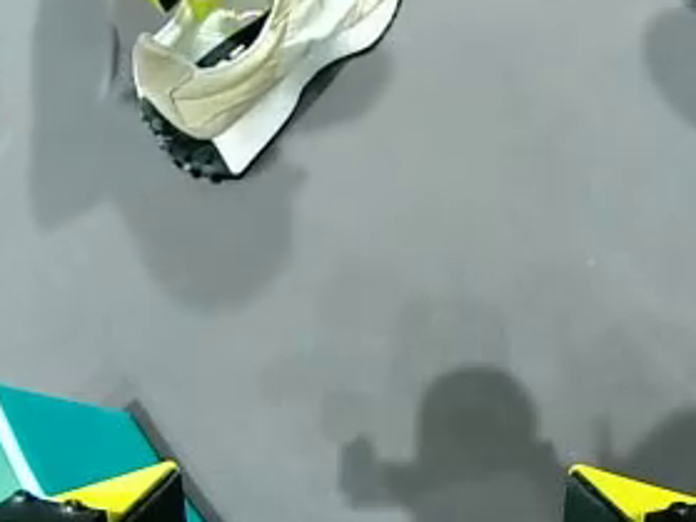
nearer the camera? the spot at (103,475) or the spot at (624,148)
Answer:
spot at (103,475)
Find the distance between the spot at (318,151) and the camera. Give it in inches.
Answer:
15.2
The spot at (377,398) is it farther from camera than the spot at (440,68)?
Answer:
no
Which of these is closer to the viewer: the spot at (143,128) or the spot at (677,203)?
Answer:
spot at (677,203)
